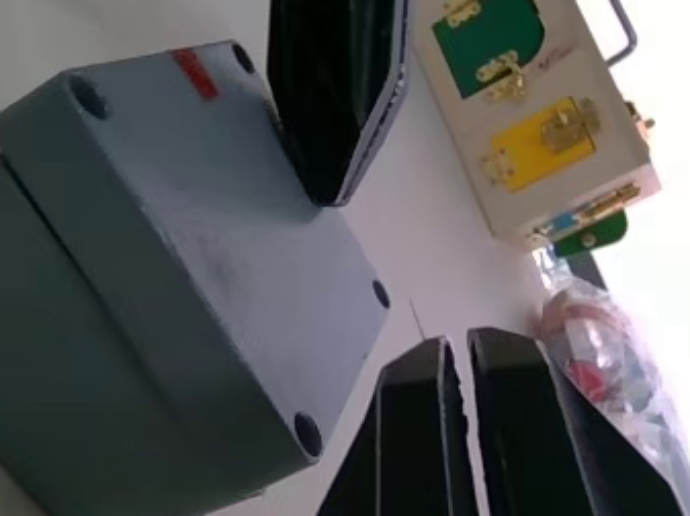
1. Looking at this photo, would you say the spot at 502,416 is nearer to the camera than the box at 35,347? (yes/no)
yes
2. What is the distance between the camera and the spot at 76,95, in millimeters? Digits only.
112
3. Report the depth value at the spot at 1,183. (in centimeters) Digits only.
11.1
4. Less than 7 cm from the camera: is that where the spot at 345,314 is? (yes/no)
no
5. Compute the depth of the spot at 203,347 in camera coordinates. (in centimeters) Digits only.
11.3
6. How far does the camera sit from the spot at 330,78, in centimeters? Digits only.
16.6
